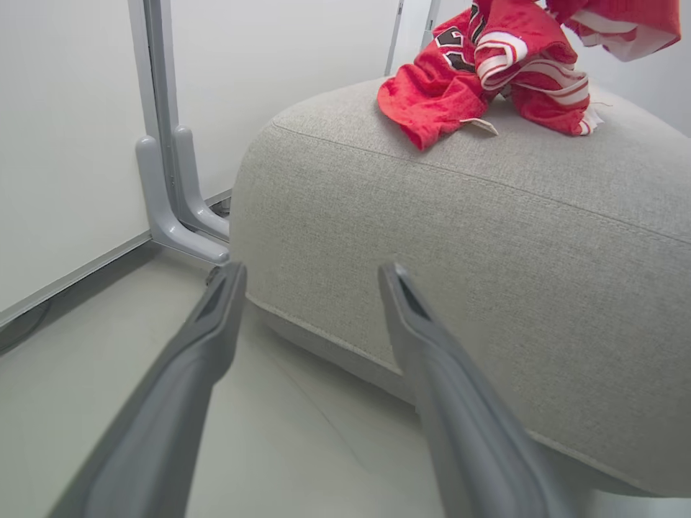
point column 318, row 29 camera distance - 86.9 centimetres
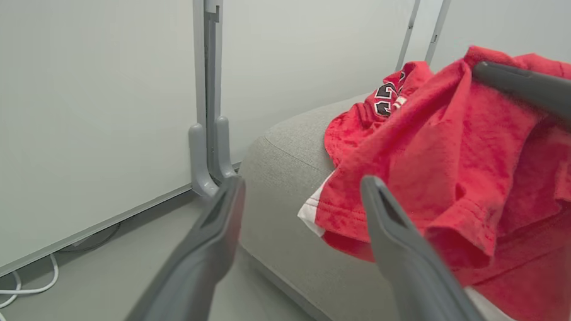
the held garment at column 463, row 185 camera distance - 16.5 centimetres
